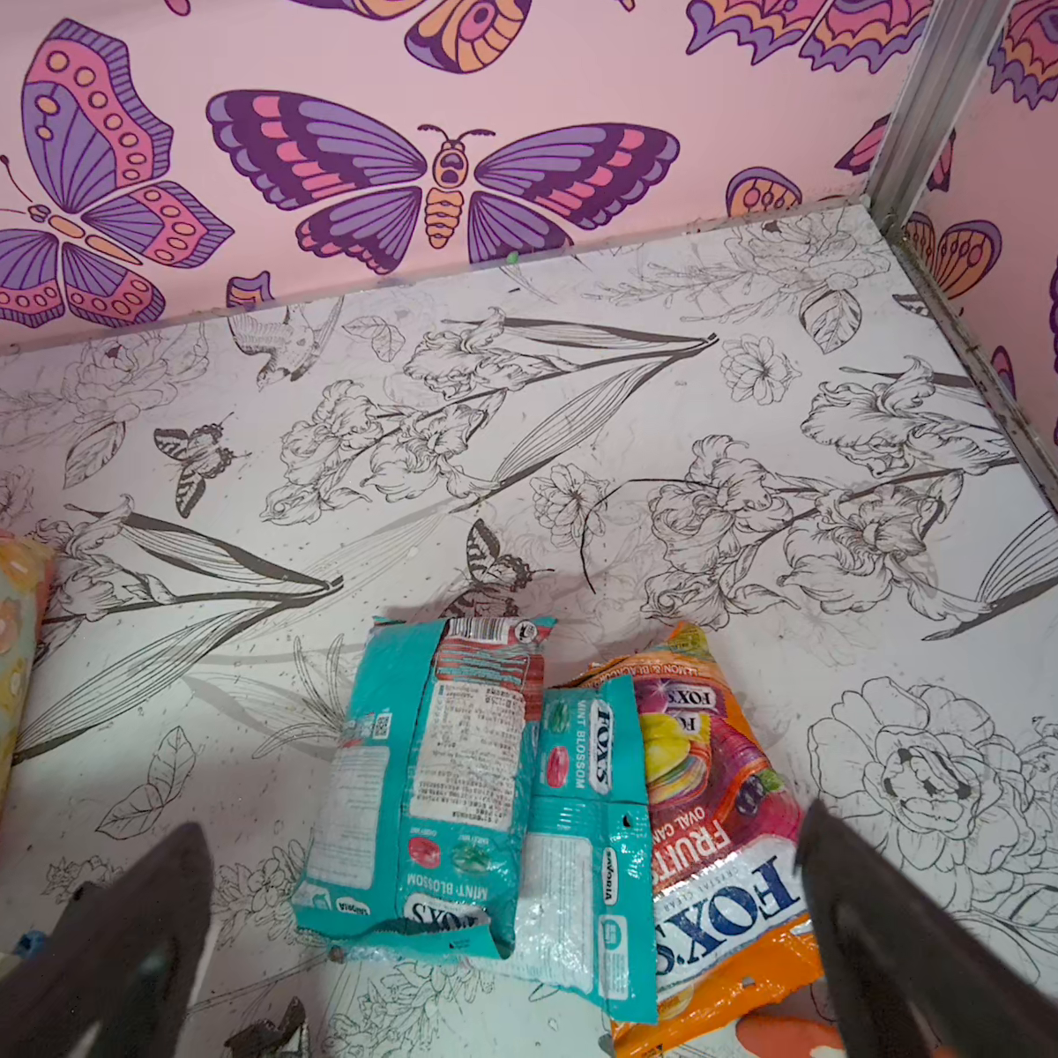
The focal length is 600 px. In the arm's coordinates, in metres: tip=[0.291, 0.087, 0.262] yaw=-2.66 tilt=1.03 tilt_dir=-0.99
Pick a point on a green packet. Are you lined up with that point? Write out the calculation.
Green packet: pixel (585, 949)
Where the gripper would land if lowered vertically: (570, 891)
Error right in the image: about 0.005 m
Error up in the image: about -0.020 m
Image right, in the arm's axes = (cos(yaw), sin(yaw)) = (cos(-2.66), sin(-2.66)) = (-0.886, -0.463)
Image up, in the arm's axes = (-sin(yaw), cos(yaw)) = (0.463, -0.886)
Move = error right * image right + error up * image up = 0.005 * (-0.886, -0.463) + (-0.020) * (0.463, -0.886) = (-0.014, 0.015) m
Target = tip + move = (0.291, 0.087) + (-0.014, 0.015) = (0.277, 0.102) m
Length of the move = sqrt((-0.014)^2 + 0.015^2) = 0.021 m
Lined up (within 0.02 m)? 0.021 >= 0.02, so no
